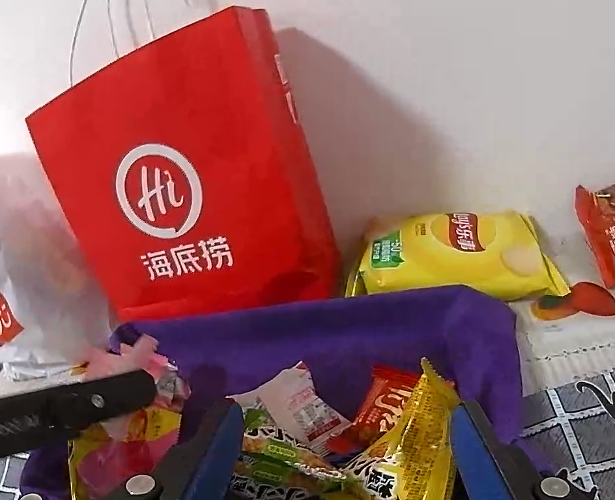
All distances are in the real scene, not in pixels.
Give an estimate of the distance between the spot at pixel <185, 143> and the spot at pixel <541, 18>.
33.8 cm
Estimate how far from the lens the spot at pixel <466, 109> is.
34.9 cm
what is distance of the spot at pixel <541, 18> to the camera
28.9 cm
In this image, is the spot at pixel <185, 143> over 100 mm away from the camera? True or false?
true
